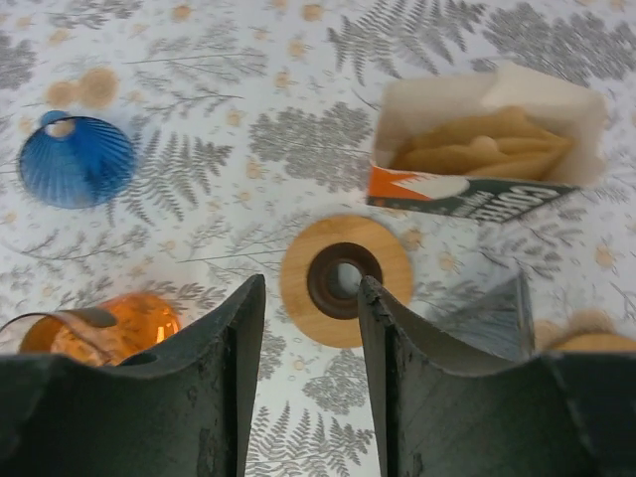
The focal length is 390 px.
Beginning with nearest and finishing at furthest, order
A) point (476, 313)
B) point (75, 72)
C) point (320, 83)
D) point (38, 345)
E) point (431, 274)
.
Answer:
point (38, 345) → point (476, 313) → point (431, 274) → point (320, 83) → point (75, 72)

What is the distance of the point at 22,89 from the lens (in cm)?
41.5

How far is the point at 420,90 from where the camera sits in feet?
0.84

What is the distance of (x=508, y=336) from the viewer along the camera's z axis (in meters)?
0.33

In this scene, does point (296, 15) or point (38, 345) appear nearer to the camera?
point (38, 345)

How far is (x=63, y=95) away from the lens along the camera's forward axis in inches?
16.16

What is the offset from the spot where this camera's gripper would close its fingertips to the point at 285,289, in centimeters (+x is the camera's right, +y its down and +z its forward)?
(-2.6, 2.8, 21.2)

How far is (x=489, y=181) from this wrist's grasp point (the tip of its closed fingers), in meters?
0.16

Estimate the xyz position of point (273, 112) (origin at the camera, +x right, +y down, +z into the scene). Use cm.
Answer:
(-4.2, -12.7, 38.7)

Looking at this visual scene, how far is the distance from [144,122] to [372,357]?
0.38 metres

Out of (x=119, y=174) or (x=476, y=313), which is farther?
(x=119, y=174)

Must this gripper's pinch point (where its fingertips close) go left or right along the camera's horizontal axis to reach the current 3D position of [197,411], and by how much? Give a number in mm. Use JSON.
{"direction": "left", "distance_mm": 16}

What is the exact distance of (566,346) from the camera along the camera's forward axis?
1.097 feet

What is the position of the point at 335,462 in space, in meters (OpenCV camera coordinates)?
(0.017, 0.201, 0.348)

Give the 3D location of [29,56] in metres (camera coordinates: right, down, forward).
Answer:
(-0.312, -0.200, 0.419)

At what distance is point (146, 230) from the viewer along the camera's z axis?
0.39 m

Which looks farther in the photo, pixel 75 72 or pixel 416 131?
pixel 75 72

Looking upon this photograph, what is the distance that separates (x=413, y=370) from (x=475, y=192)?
0.792 ft

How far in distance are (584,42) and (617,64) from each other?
1.42 inches

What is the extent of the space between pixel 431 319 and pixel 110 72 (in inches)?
16.22

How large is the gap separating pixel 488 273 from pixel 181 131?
1.078ft

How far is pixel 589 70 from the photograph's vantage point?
364mm

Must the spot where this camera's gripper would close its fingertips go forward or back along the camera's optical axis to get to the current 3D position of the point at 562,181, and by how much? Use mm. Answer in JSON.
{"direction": "forward", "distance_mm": 95}

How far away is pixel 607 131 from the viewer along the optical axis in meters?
0.36

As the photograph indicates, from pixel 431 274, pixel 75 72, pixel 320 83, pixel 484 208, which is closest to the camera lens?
pixel 484 208

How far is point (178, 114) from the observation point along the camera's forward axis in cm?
39.6

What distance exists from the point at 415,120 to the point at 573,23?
0.22 metres
